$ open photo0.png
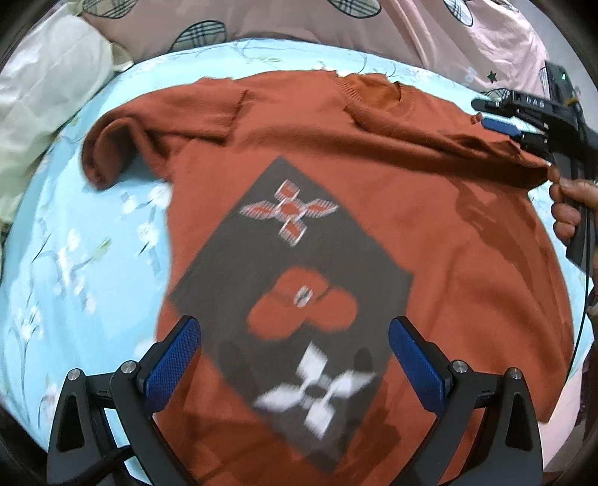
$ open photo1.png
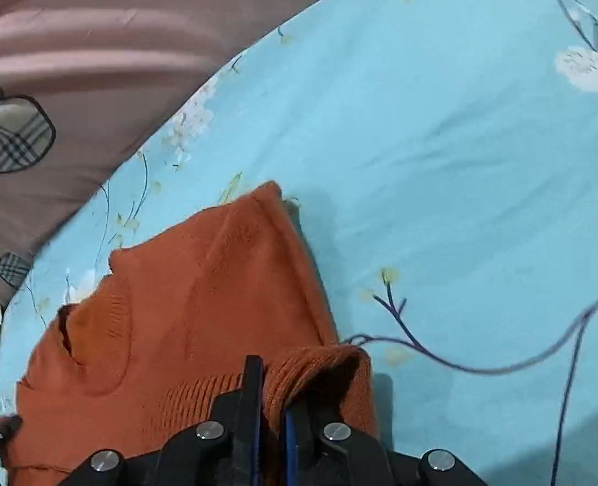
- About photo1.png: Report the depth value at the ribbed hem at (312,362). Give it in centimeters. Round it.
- 9 cm.
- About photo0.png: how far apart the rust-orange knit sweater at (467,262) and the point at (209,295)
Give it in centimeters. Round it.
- 22 cm.
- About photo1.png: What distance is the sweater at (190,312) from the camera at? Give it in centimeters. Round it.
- 16 cm.
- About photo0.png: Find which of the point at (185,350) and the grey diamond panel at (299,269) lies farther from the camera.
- The grey diamond panel at (299,269).
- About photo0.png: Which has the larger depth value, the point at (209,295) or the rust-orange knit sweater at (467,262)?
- The rust-orange knit sweater at (467,262).
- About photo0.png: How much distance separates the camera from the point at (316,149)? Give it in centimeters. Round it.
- 21 cm.
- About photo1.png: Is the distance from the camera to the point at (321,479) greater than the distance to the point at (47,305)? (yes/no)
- No.
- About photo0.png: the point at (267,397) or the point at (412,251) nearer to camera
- The point at (267,397).
